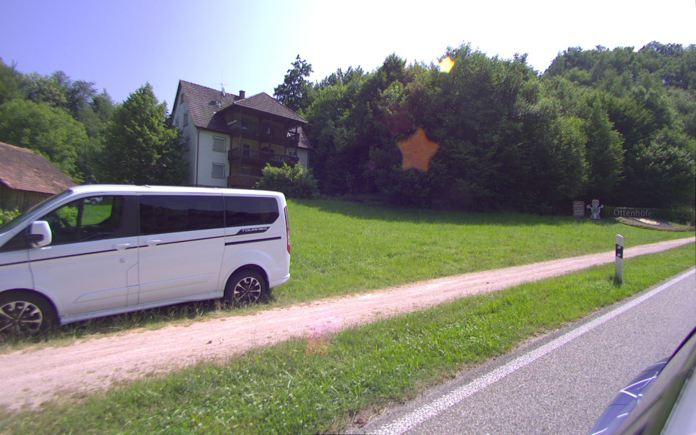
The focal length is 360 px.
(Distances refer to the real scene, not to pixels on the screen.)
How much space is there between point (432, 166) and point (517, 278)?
23.2m

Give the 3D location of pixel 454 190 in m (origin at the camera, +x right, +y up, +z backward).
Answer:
(9.70, 1.93, -31.37)

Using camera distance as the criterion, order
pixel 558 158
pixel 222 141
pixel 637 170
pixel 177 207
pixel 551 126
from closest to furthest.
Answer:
pixel 177 207 → pixel 558 158 → pixel 551 126 → pixel 222 141 → pixel 637 170

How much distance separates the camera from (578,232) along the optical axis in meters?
21.6

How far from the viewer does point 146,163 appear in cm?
3387

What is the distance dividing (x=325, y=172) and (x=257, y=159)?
9245 millimetres

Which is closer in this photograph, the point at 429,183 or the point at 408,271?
the point at 408,271

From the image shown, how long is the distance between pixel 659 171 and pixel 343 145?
32.9m

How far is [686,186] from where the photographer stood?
3603cm

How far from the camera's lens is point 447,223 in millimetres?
24656

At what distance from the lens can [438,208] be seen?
31421 mm

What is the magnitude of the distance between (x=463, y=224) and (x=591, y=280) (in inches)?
692

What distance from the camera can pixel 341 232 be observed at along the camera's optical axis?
17289 mm

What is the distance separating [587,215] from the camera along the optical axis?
3498 centimetres

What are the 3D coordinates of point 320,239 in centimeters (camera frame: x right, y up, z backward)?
(-87, -99, -1391)

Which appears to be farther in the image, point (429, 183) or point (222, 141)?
point (222, 141)

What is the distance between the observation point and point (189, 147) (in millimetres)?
38454

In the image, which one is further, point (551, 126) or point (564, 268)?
point (551, 126)

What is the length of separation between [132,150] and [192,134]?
599cm

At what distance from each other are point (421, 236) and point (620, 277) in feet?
29.9

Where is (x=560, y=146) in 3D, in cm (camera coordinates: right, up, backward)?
(1968, 581, -3254)

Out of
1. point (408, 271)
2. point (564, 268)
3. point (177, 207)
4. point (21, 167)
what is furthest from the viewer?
point (21, 167)

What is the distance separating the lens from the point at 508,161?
31352 mm
